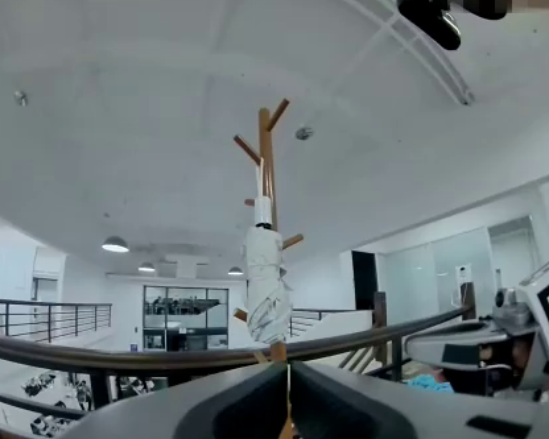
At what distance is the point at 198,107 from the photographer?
8.716ft

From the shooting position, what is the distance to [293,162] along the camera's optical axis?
367.6 centimetres

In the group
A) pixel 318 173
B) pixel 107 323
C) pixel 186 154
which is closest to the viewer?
pixel 186 154

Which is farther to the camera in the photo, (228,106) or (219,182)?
(219,182)

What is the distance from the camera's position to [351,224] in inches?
149.31

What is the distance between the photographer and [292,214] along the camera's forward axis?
512.4 centimetres

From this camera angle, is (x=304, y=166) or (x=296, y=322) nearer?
(x=304, y=166)

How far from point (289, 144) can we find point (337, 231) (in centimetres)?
201.9

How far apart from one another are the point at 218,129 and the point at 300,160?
4.831 feet

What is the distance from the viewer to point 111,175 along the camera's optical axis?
3.28 meters

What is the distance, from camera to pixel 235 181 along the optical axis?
408.9cm

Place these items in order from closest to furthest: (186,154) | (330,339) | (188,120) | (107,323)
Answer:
1. (330,339)
2. (188,120)
3. (186,154)
4. (107,323)

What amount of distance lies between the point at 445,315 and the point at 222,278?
7.12 metres

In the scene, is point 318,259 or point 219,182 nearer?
point 219,182

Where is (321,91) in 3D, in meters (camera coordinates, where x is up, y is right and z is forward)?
(1.701, 0.579, 2.465)

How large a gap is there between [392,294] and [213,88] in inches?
220.41

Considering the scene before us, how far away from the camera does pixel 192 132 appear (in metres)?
3.00

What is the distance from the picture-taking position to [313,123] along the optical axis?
9.630 ft

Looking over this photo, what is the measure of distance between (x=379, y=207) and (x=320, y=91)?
2068 millimetres

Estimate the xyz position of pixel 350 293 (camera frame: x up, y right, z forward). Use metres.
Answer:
(-1.573, 1.664, 3.936)

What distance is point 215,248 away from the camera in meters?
6.53

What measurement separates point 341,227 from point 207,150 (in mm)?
2918

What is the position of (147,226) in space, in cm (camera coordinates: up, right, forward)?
(-5.8, -334.6, 485.5)
